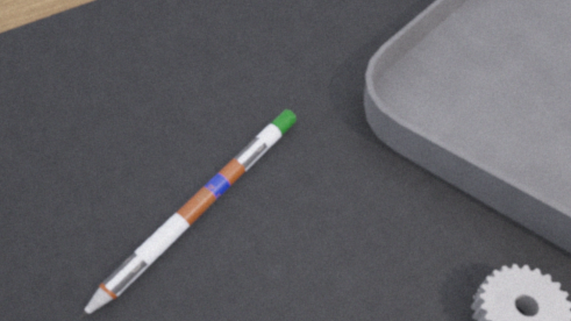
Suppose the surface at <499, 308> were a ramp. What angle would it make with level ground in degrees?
0 degrees
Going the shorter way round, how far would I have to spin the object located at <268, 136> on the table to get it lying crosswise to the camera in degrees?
50 degrees
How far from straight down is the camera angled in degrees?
40 degrees
